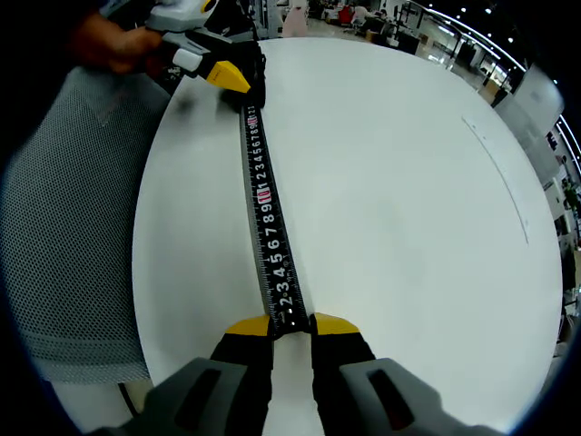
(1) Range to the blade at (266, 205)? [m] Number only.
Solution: 0.141
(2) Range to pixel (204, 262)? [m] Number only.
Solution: 0.142
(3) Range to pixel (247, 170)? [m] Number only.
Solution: 0.157
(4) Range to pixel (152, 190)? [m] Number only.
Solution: 0.169
